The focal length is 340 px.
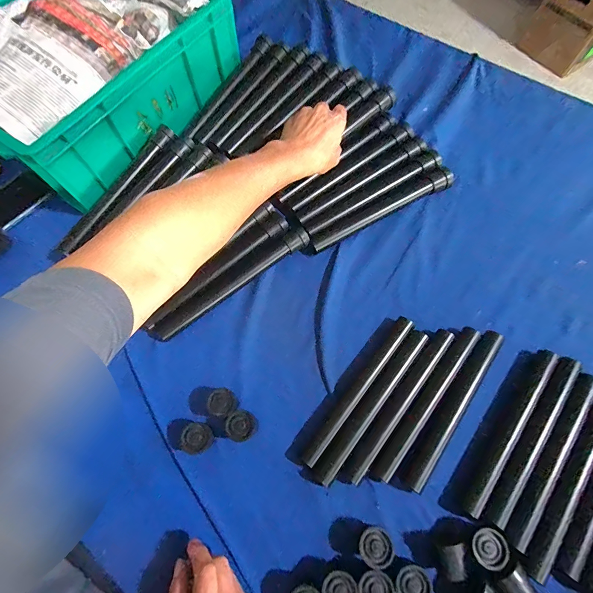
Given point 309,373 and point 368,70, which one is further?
point 368,70

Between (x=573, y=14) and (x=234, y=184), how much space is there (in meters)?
1.842

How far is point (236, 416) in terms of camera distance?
0.397 meters

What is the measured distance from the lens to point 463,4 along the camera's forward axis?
1.771m

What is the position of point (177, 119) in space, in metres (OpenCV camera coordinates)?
(-0.199, -0.298, 0.565)

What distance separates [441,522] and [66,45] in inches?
30.31

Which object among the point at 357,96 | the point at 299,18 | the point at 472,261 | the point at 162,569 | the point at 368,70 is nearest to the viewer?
the point at 162,569

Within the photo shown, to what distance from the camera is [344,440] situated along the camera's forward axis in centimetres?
39.7

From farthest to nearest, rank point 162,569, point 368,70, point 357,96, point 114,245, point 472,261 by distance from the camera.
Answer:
point 368,70 → point 357,96 → point 472,261 → point 162,569 → point 114,245

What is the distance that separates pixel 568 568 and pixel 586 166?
0.559 m

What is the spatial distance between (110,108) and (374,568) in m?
0.641

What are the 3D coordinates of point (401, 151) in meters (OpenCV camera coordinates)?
(0.170, -0.235, 0.545)

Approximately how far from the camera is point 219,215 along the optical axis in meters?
0.331

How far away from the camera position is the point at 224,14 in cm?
52.7

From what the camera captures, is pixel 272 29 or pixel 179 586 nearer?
pixel 179 586

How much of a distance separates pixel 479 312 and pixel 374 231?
7.28 inches

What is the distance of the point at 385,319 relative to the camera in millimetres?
461

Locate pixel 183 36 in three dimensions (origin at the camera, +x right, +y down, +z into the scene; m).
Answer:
(-0.166, -0.380, 0.492)

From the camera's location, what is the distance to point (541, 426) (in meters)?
0.389

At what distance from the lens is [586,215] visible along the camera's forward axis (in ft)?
1.675

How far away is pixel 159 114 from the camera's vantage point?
21.12 inches

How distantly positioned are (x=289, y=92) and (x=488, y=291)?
45.1 centimetres

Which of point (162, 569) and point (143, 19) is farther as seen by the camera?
point (143, 19)
